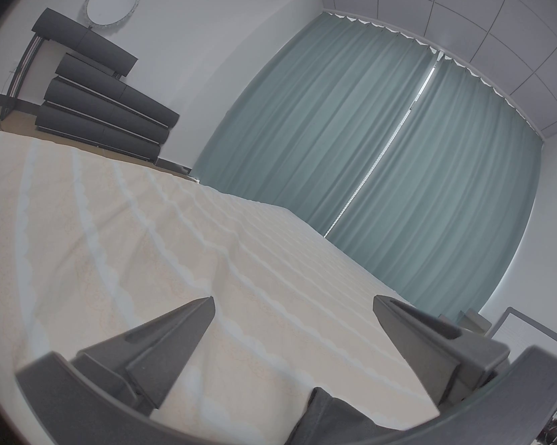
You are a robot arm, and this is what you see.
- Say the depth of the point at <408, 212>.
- The depth is 1.121 meters.
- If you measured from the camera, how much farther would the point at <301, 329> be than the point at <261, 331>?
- The point at <301, 329> is 0.034 meters farther back.
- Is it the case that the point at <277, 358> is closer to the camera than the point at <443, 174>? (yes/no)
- yes
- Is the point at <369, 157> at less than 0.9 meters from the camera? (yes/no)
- no
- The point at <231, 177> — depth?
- It's 1.727 meters away.
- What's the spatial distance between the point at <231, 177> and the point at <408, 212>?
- My estimate is 1.652 meters.
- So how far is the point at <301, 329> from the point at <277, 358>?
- About 0.065 meters.
